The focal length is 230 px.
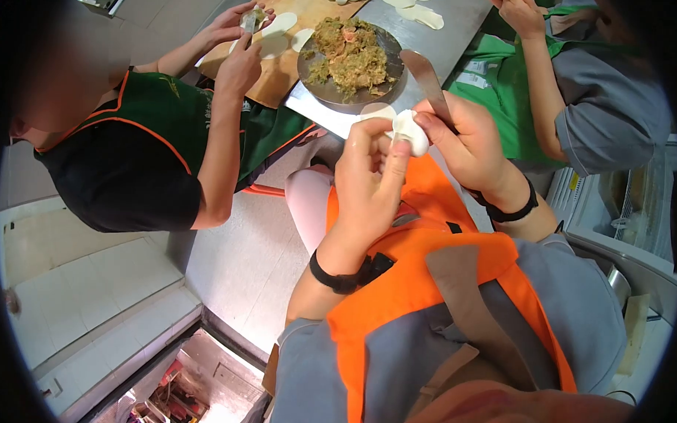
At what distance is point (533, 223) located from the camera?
0.22 metres

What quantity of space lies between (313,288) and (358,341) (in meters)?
0.12

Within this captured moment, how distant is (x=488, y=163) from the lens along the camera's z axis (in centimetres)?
16.8

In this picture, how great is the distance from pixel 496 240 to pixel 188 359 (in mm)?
2562

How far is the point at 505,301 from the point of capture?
0.570 ft

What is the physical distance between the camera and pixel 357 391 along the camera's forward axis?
0.15 m

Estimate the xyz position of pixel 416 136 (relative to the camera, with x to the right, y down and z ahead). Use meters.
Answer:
(0.070, -0.068, 0.189)

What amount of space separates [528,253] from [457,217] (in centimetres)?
30.9

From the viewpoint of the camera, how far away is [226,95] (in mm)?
336

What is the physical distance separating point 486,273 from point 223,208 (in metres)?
0.44

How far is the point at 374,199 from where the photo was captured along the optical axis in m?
0.21

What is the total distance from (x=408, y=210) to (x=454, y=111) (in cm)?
35.7

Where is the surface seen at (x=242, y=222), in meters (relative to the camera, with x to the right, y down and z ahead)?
(-0.562, 0.058, 1.248)

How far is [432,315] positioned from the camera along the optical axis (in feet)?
0.69

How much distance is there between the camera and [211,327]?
1.36 meters

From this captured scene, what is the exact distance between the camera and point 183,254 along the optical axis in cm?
125.8

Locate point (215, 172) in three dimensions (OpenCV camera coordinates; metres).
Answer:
(-0.221, -0.072, 0.362)
